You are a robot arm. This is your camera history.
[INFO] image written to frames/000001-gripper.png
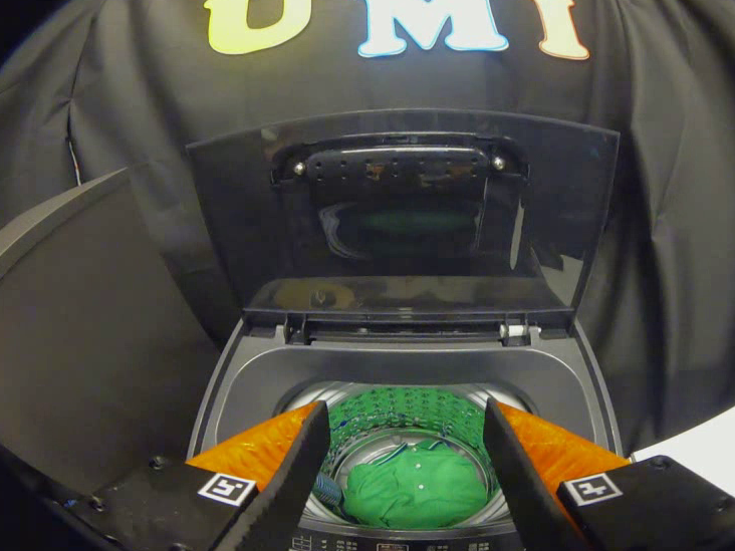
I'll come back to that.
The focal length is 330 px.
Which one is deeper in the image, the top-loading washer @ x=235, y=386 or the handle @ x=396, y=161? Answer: The top-loading washer.
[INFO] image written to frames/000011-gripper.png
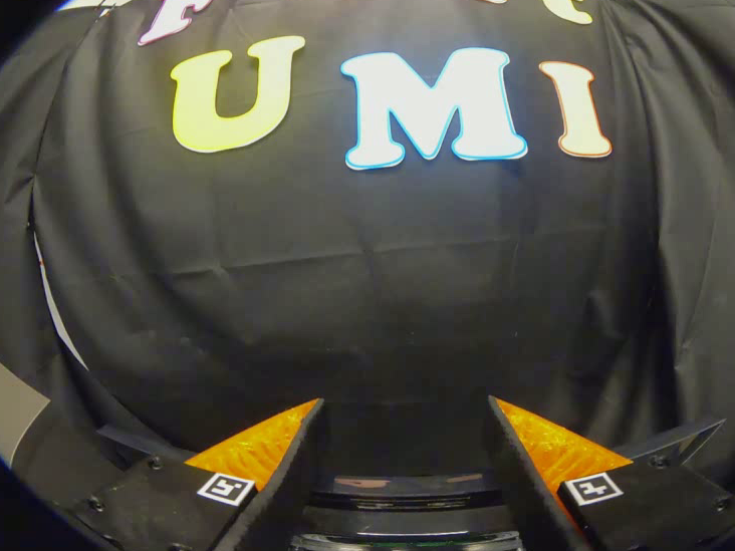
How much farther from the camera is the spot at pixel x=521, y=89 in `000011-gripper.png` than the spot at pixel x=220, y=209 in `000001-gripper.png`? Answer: 28.4 cm.
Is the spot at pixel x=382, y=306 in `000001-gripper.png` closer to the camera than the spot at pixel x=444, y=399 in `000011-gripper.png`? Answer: Yes.
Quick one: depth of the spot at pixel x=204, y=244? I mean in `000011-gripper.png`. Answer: 64.5 cm.
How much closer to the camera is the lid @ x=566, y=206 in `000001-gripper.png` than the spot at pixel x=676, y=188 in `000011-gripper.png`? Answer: 23.7 cm.
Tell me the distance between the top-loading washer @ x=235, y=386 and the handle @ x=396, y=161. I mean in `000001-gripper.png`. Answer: 26.9 cm.
